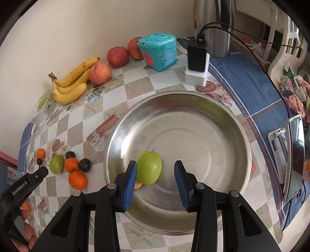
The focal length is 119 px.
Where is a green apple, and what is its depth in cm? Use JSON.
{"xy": [150, 167], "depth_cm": 16.0}
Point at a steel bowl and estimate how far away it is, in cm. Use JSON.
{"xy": [222, 120], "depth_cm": 18.0}
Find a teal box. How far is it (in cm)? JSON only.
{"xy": [158, 51], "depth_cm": 22.8}
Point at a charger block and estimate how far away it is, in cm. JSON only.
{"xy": [196, 64], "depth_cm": 20.3}
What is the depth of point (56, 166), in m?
0.210
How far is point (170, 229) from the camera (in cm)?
12.3
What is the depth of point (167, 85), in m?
0.259
